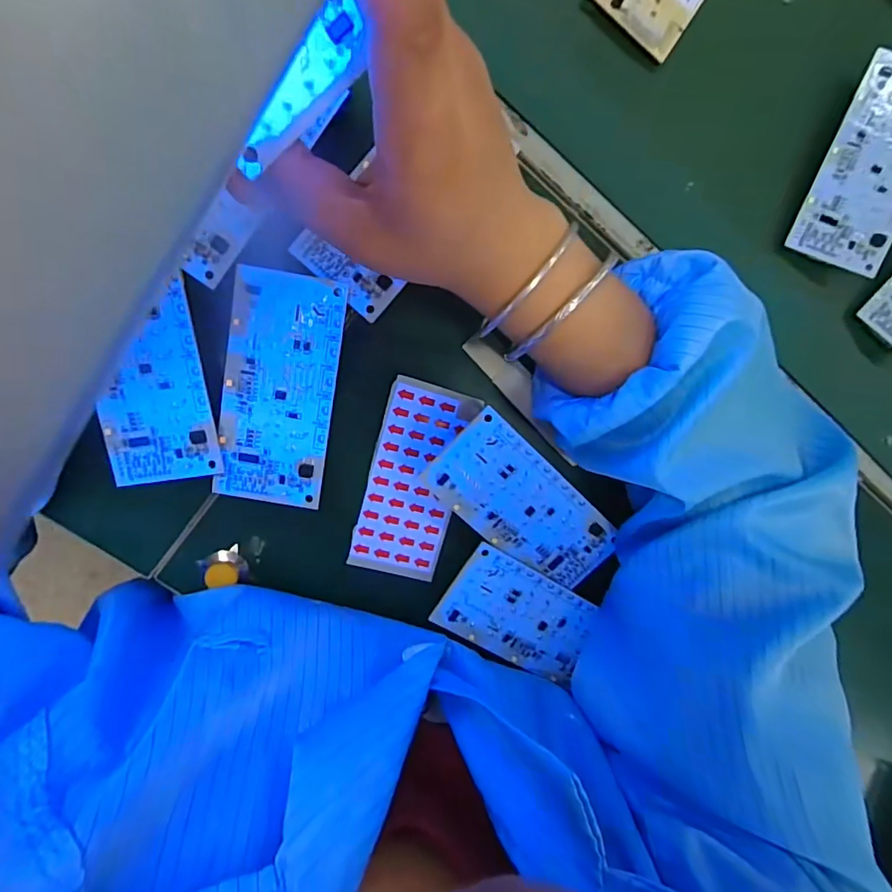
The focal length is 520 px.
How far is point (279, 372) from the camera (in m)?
0.259
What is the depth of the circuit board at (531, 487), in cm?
29.0
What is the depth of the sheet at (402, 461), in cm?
29.5
